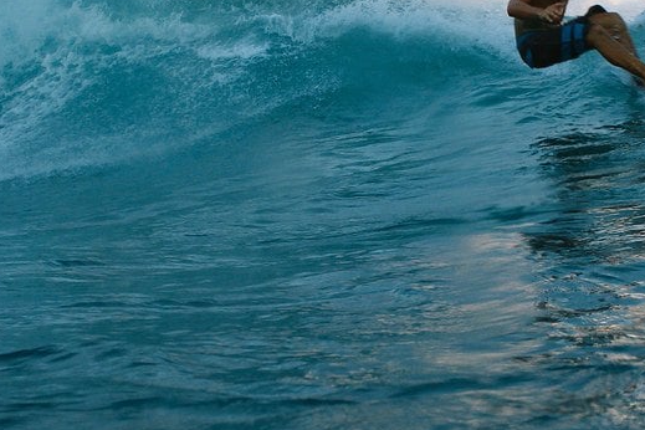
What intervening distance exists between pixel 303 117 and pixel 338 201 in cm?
370

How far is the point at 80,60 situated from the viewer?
12.4m

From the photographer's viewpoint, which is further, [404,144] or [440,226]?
[404,144]

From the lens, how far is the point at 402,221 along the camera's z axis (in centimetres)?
547

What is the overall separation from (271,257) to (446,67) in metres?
6.38

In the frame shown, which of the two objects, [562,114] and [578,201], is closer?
[578,201]

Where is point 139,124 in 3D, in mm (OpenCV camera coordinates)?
(-1955, -970, 10554)

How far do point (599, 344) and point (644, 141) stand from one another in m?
3.97

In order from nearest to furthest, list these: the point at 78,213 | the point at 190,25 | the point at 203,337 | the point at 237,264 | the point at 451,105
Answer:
the point at 203,337 → the point at 237,264 → the point at 78,213 → the point at 451,105 → the point at 190,25

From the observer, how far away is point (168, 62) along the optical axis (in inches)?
472

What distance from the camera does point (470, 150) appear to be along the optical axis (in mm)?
7513

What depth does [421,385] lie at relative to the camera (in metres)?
2.73

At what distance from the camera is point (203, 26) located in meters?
12.7

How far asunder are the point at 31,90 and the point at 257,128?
3.76m

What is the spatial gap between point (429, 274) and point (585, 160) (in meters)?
2.47

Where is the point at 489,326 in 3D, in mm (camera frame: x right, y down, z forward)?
(562, 374, 3281)

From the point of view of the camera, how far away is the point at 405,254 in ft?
15.3

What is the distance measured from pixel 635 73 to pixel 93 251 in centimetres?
431

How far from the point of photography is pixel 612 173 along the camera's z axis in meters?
5.74

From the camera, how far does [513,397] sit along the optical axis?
2.54 meters

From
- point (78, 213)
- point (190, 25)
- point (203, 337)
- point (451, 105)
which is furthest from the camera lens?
point (190, 25)

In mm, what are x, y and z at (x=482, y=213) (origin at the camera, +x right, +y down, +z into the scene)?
(898, -11, 5433)
